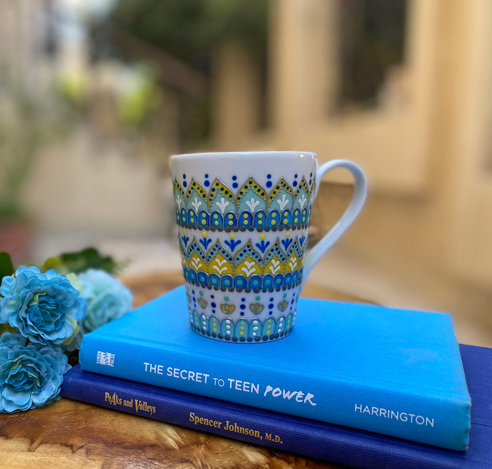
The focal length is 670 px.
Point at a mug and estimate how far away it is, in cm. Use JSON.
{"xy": [250, 238], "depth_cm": 36.4}
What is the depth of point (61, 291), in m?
0.383
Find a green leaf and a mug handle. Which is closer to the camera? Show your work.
Green leaf: at (82, 262), depth ~ 47.5 cm
Mug handle: at (343, 218), depth ~ 41.3 cm
Comparison: 41.3 < 47.5
Closer to the camera: mug handle
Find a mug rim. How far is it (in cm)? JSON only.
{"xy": [245, 154], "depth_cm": 35.4}
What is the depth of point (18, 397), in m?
0.363
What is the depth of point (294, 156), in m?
0.362
